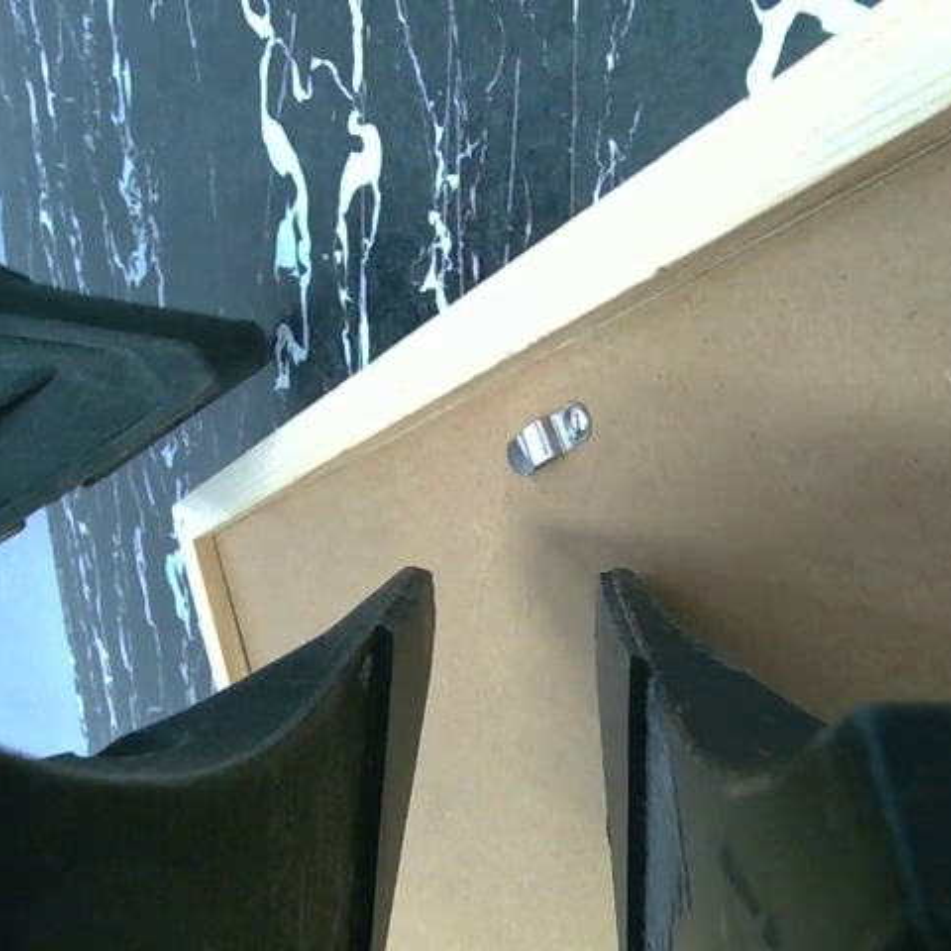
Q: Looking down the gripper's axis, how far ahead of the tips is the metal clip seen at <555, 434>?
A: 2.7 centimeters
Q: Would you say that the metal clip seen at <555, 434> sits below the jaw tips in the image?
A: No
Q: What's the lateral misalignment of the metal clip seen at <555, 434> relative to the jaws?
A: Right 0.8 centimeters
